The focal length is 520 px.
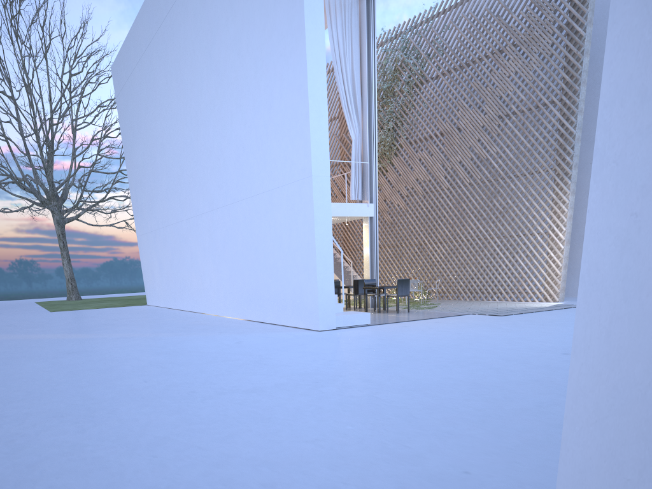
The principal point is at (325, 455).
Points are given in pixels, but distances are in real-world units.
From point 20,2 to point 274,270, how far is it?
14.1 metres

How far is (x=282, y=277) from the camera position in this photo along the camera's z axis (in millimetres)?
5674

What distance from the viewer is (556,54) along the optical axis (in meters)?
6.49

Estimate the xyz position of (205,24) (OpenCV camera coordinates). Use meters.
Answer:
(-1.38, -4.94, 6.01)

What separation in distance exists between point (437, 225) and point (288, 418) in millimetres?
7506

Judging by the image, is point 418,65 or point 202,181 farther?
point 418,65

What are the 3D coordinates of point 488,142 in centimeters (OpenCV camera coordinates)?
(232, -446, 748)

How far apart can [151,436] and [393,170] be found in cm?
862

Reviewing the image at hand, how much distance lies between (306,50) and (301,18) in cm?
25

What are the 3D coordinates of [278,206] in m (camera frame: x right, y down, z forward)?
(-0.49, -2.57, 5.42)

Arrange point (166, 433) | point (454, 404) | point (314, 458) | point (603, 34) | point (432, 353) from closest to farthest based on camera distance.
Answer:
point (314, 458)
point (166, 433)
point (454, 404)
point (432, 353)
point (603, 34)

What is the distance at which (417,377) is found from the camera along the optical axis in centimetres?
291

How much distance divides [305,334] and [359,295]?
2.94 m

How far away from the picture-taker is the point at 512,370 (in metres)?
2.99

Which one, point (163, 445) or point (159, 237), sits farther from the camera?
point (159, 237)

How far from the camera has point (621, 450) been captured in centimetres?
66

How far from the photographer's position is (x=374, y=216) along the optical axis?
7281mm

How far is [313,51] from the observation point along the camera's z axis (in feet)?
14.7

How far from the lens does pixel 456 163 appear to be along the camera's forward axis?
800cm

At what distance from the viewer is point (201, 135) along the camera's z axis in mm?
6807

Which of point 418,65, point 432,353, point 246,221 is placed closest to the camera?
point 432,353

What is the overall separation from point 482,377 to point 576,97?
5804mm

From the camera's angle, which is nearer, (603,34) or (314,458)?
(314,458)
